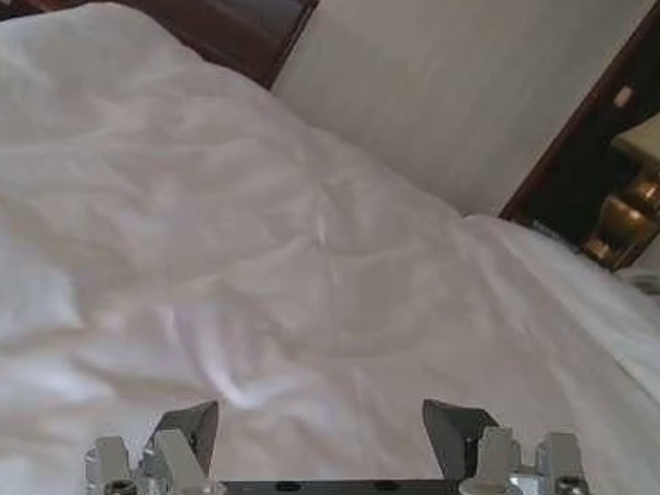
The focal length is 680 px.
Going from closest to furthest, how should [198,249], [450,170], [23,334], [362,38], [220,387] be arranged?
[23,334] → [220,387] → [198,249] → [362,38] → [450,170]

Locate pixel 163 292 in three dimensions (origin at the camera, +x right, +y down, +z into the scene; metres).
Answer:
(-0.124, 0.033, 0.497)

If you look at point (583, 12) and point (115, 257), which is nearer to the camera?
point (115, 257)

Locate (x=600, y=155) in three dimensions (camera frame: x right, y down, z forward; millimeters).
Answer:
(1455, -498, 3742)

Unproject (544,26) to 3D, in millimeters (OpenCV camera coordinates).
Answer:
(1120, -1161, 3642)

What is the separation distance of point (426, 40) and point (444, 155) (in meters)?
0.636

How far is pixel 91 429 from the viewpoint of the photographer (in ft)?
1.097

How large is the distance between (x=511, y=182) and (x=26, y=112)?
3.572 meters

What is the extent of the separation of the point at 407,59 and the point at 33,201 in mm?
3322

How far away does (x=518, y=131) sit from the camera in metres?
3.842

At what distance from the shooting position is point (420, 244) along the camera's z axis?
1.132 m

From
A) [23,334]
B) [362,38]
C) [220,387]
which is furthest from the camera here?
[362,38]

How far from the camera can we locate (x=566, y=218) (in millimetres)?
3797

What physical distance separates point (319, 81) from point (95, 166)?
3.098m

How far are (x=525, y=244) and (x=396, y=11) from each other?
2.177 meters

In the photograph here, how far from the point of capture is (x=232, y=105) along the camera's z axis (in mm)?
1229

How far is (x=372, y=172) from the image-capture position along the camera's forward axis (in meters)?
1.472

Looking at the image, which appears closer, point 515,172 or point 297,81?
point 297,81

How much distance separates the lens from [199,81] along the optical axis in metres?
1.262

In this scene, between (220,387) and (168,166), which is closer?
(220,387)

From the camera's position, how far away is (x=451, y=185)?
3918mm

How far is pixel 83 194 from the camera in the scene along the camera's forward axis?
0.558m

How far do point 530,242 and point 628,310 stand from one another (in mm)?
379
